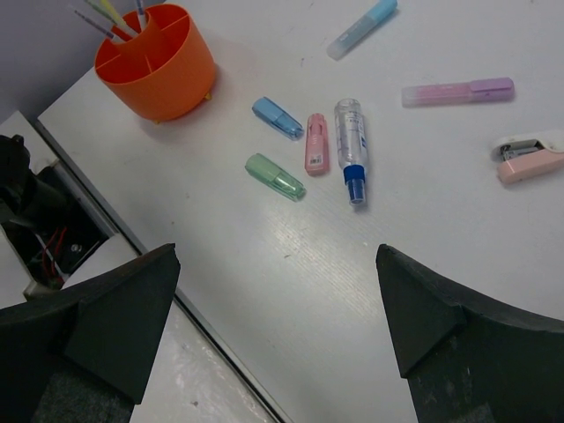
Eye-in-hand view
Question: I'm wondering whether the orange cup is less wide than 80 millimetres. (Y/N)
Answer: N

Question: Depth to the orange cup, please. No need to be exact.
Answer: about 424 millimetres

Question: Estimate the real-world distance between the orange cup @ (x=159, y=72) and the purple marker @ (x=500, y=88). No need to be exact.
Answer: about 394 millimetres

